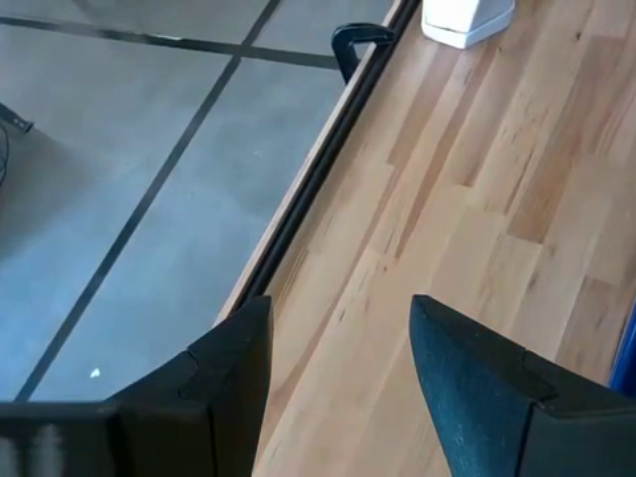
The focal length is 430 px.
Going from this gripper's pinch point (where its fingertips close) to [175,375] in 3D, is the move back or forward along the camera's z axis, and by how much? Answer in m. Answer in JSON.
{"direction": "back", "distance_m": 0.045}

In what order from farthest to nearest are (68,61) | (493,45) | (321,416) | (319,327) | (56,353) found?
(68,61)
(56,353)
(493,45)
(319,327)
(321,416)

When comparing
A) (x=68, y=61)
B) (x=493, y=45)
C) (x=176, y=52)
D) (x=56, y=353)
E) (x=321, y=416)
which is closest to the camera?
(x=321, y=416)

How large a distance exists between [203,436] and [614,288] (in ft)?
1.538

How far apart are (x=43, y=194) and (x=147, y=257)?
0.953m

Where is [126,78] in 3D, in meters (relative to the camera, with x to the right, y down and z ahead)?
(-1.118, -0.931, 2.471)

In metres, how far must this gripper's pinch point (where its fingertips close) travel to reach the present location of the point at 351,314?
0.393

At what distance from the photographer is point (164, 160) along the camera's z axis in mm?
2056

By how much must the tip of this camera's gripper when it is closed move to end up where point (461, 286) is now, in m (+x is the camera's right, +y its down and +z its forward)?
(0.147, 0.032, 0.355)

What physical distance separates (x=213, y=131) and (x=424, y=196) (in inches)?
66.07

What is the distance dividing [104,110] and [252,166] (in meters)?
1.194

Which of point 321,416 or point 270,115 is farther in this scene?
point 270,115

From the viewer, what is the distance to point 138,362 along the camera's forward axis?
1.632m

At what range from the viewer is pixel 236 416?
70 mm

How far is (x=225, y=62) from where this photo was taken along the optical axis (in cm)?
220.1

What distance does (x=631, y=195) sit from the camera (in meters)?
0.445

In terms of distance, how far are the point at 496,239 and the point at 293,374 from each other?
0.895 ft

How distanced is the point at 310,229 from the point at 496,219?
22.3 centimetres

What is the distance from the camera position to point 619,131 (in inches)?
18.80

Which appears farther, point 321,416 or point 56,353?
point 56,353

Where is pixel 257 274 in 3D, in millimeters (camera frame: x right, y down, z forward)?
(-78, 47, 550)

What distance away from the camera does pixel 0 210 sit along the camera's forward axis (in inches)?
93.63

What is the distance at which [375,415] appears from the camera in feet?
1.449

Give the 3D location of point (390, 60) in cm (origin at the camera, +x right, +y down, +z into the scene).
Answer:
(10.6, -26.2, 63.4)

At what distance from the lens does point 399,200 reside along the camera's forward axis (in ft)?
1.752

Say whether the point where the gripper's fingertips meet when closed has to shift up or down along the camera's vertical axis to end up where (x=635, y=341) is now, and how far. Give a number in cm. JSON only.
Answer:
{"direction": "down", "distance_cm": 7.0}

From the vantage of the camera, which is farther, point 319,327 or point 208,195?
point 208,195
